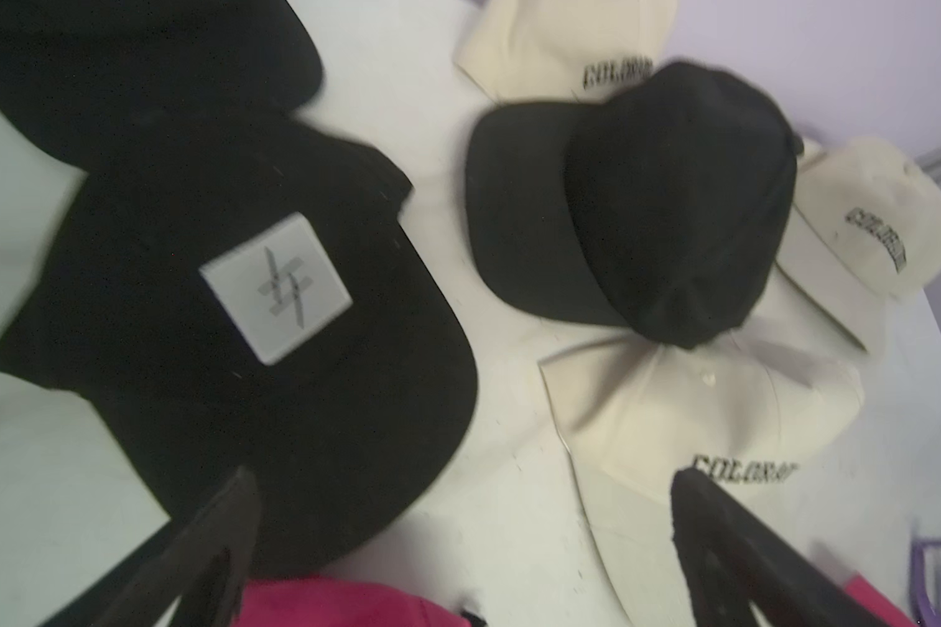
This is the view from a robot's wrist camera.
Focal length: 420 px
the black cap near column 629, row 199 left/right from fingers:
Right 105 mm.
